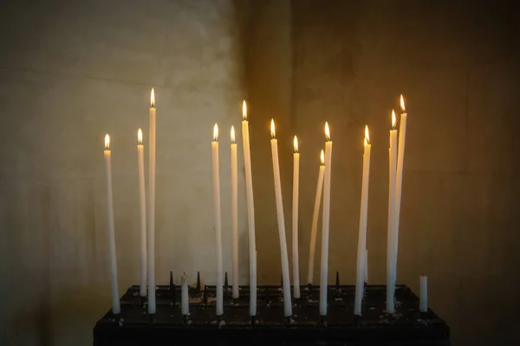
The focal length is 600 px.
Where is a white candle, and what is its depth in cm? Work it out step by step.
Pixel: (152, 208)
Edges: (151, 313), (152, 88)
Apparent size = √((152 - 151)² + (313 - 88)²) = 225 px
Real size ≈ 31.0 cm
Distance from the camera = focal length × real size / apparent size = 600 × 31.0 / 225 = 82.7 cm
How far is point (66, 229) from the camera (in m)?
0.952
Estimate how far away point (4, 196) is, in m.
0.879
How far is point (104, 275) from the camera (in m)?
1.004
